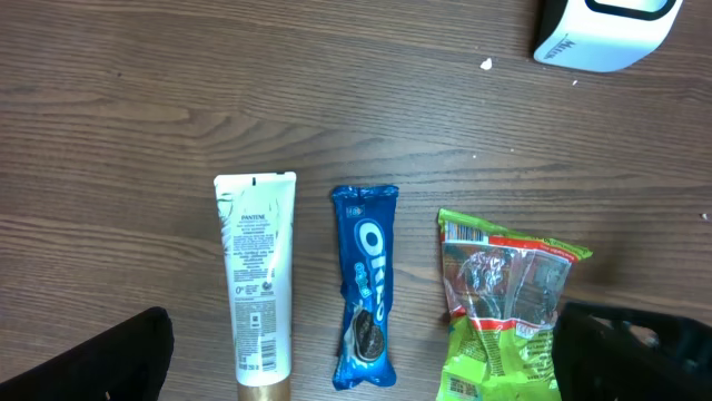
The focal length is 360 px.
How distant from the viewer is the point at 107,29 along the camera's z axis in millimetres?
339

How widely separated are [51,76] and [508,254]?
46.9 cm

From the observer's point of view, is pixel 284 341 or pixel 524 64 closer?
pixel 284 341

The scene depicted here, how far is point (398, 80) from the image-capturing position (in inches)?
13.70

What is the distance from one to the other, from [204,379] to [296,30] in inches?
13.97

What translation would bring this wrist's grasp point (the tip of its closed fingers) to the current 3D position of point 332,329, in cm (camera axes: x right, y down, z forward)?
(-2.5, 9.3, 26.4)

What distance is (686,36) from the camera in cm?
35.2

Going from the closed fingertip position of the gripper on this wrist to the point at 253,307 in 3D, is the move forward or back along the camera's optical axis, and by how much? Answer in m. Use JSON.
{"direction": "forward", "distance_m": 0.224}

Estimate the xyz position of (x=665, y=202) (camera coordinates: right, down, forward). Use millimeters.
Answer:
(310, 0, 361)

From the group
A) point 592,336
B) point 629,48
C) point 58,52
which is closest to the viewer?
point 592,336

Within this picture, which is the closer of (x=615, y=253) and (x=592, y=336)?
(x=592, y=336)

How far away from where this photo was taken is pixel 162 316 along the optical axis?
9.2cm

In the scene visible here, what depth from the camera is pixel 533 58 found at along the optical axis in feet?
1.147

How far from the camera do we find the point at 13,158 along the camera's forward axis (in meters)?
0.344

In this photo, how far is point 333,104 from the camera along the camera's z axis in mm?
348

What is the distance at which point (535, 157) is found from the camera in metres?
0.355

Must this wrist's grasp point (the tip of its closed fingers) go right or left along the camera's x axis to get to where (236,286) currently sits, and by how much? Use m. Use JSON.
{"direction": "left", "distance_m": 0.109}

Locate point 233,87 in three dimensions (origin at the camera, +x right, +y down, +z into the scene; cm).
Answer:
(-12.0, -11.0, 34.5)

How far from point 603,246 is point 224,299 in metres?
0.383

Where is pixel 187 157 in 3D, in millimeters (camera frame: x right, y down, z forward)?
(-165, -43, 347)

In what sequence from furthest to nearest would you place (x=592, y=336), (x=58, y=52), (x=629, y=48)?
1. (x=58, y=52)
2. (x=629, y=48)
3. (x=592, y=336)

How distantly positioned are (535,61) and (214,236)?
35.7 cm

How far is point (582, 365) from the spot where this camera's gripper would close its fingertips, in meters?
0.052

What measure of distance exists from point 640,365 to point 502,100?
0.325m

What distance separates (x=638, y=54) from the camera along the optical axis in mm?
303

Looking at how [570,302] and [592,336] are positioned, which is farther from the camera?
[570,302]

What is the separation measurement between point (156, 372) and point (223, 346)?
301 mm
